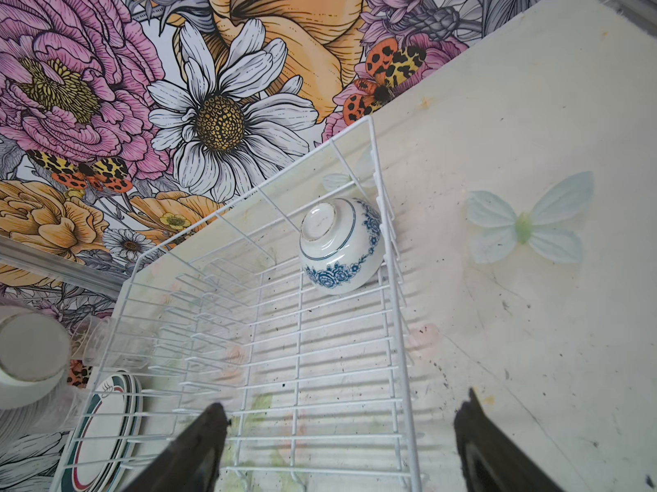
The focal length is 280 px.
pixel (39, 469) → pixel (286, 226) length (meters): 0.75
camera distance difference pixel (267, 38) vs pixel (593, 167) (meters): 0.16
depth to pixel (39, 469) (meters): 0.60
